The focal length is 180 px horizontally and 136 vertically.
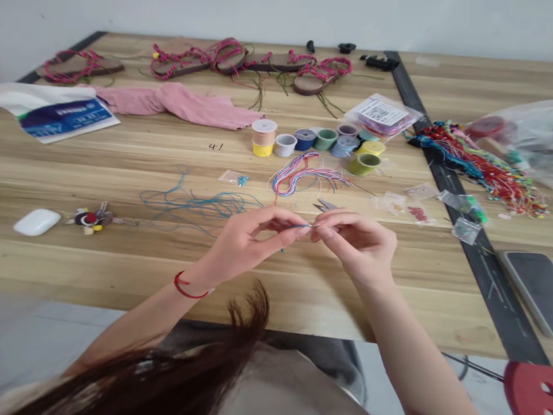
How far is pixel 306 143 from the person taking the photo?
413mm

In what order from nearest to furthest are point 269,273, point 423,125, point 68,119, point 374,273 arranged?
point 374,273, point 269,273, point 68,119, point 423,125

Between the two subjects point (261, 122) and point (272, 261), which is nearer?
point (272, 261)

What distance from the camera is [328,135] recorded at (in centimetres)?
42.6

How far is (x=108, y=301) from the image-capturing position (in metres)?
0.255

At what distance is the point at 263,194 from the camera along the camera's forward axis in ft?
1.183

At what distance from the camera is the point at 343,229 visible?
0.227 m

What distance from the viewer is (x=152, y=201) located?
0.329 metres

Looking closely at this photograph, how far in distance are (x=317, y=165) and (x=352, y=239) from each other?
26.1cm

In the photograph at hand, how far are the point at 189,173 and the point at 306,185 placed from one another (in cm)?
25.2

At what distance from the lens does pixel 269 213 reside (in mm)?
177

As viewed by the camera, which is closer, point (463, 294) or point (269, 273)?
point (269, 273)

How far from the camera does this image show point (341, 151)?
0.421 metres

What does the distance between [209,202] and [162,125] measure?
1.073 feet

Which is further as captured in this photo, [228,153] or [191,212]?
[228,153]

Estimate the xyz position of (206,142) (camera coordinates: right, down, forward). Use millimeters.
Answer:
(-172, -210, 419)

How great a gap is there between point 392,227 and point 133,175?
0.537 metres

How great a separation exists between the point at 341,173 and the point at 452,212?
0.231 metres

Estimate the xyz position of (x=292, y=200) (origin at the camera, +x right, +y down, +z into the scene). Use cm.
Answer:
(3.0, -1.8, 36.2)

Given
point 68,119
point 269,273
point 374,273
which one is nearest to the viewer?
point 374,273

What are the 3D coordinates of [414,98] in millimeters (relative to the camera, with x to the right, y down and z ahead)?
(404, -426, 589)

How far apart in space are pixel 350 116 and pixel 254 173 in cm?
23.1

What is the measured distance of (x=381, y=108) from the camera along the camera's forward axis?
14.16 inches
